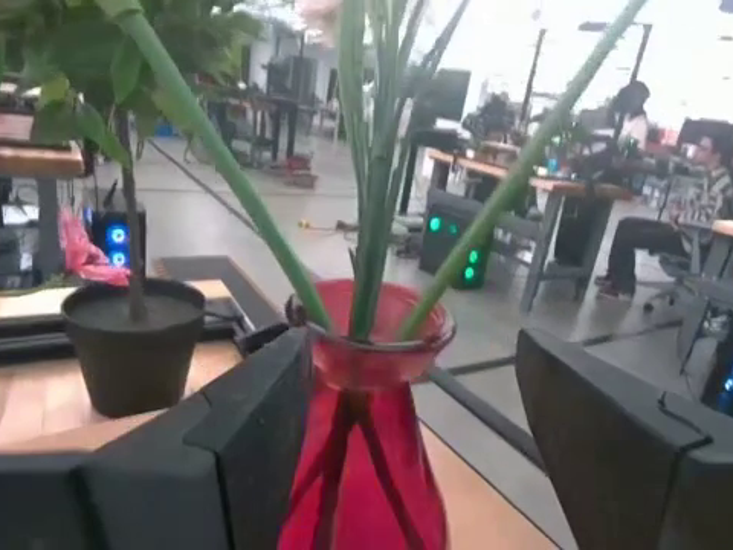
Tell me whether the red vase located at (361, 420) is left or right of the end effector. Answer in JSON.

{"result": "left"}

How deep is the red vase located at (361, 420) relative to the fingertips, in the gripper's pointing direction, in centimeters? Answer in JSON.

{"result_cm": 1.5}

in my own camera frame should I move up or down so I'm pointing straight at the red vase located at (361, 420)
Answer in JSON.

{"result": "down"}

